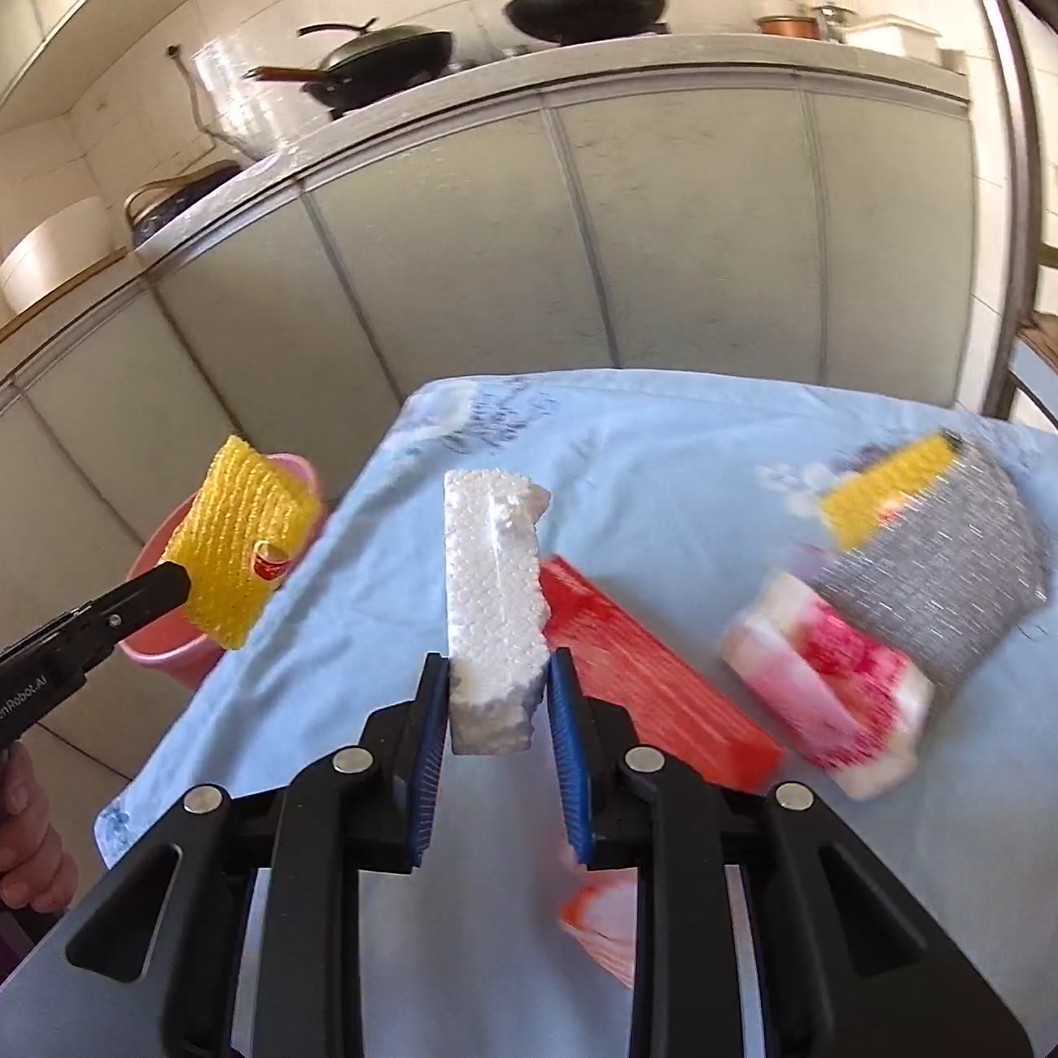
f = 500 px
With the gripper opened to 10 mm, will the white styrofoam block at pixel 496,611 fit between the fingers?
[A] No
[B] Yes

[A]

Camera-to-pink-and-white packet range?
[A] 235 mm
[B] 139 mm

[B]

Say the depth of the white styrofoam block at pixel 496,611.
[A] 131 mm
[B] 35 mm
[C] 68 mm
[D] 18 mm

[A]

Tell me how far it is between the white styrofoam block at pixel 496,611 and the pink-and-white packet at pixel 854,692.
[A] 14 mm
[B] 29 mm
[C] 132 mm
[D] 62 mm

[C]

